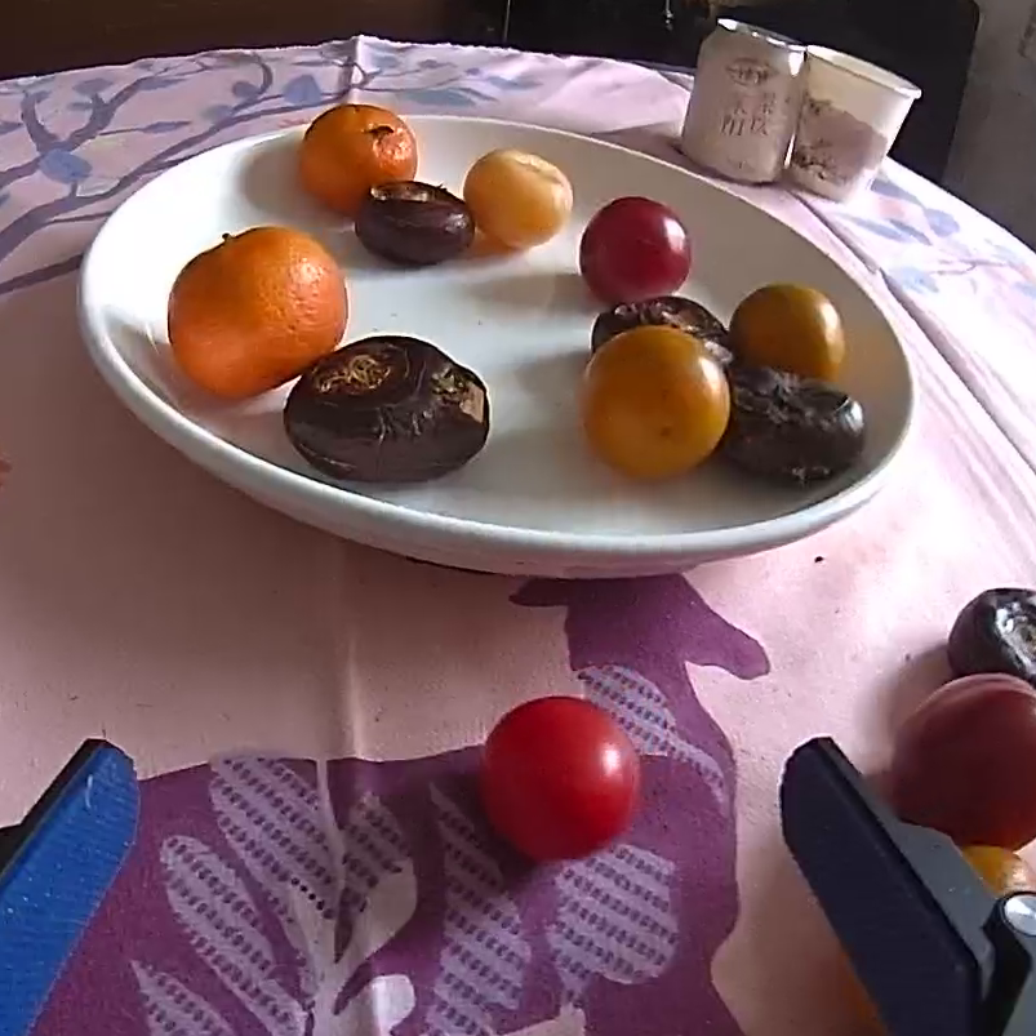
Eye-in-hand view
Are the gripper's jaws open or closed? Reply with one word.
Open
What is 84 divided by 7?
It is 12.
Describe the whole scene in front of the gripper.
A large white oval plate holding orange, yellow, red and dark brown round items sits on a pink and purple patterned tablecloth. A bright red round fruit lies on the cloth in front of it, with more items off to the right. A can and a cup stand together at the back.
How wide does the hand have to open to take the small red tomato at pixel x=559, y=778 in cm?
2.8 cm.
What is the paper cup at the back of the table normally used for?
It is normally used for holding a drink.
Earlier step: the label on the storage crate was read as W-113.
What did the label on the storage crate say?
W-113
